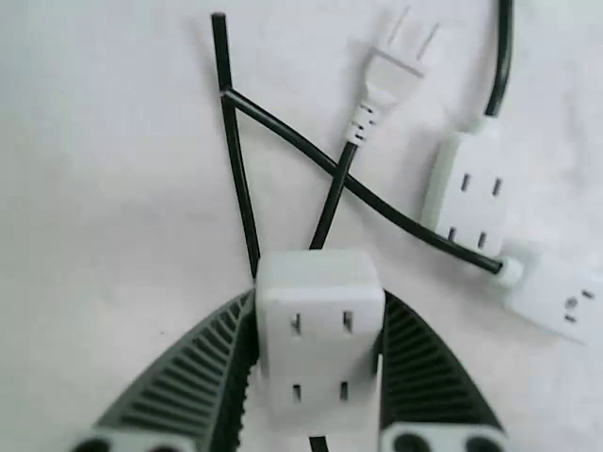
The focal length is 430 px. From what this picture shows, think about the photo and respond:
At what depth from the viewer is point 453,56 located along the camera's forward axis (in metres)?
0.139

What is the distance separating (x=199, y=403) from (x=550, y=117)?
0.467 feet

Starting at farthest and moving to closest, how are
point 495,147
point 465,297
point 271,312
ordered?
1. point 465,297
2. point 495,147
3. point 271,312

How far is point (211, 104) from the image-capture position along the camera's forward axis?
0.480ft

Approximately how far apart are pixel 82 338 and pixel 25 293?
3.0 centimetres

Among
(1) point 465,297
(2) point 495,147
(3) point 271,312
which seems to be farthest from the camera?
(1) point 465,297

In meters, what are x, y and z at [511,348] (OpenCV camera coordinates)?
(0.093, 0.055, 0.183)

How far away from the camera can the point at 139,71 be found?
143 millimetres

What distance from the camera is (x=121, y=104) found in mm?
147

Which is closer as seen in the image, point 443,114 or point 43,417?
point 443,114

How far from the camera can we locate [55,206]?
16.2cm

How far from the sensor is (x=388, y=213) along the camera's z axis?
0.489ft

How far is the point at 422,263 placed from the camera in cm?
16.8

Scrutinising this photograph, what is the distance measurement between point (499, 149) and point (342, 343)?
85 mm

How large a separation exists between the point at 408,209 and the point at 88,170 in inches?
4.65

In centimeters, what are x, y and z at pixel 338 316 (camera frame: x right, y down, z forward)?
(1.2, 2.4, 10.6)

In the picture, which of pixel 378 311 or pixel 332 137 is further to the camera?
pixel 332 137

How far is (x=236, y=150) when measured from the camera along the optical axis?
0.495 feet

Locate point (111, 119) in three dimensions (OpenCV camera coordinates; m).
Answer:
(-0.062, -0.035, 0.149)

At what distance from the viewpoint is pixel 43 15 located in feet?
0.452

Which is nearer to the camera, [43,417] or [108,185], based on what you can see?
[108,185]

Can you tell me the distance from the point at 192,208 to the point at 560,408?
0.187 metres

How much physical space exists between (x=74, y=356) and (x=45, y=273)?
1.64 inches
